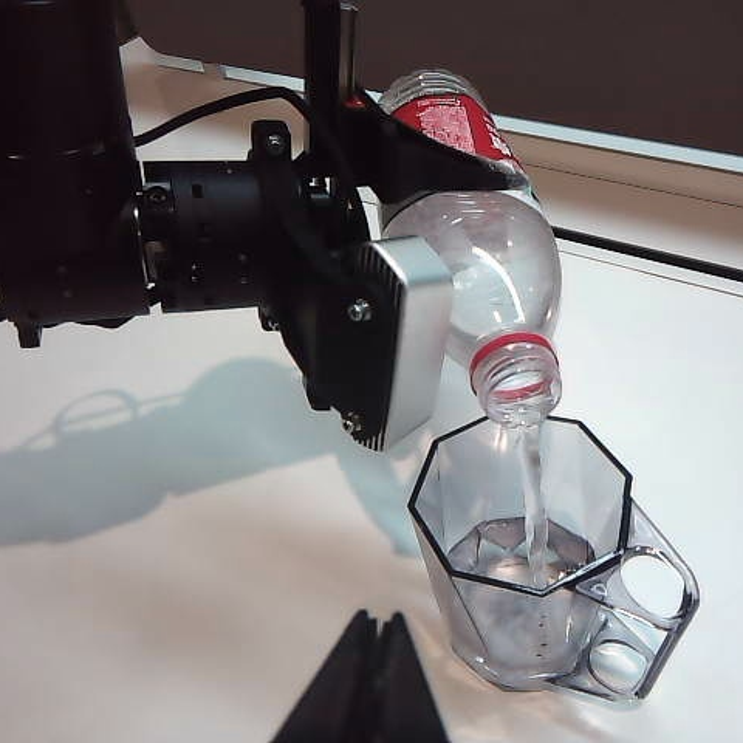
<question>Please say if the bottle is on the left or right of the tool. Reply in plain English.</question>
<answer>Right, that's it.</answer>
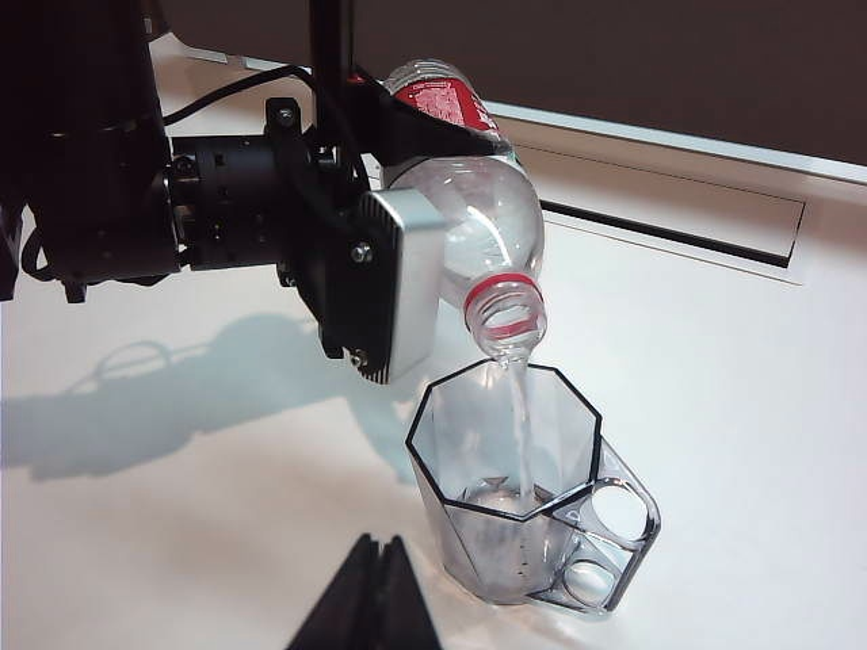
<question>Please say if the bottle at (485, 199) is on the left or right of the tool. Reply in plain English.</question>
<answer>Right, that's it.</answer>
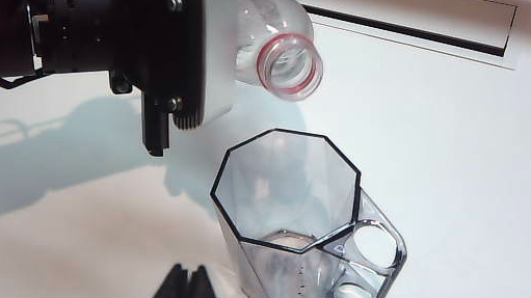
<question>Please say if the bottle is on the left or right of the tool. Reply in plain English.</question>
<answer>Right, that's it.</answer>
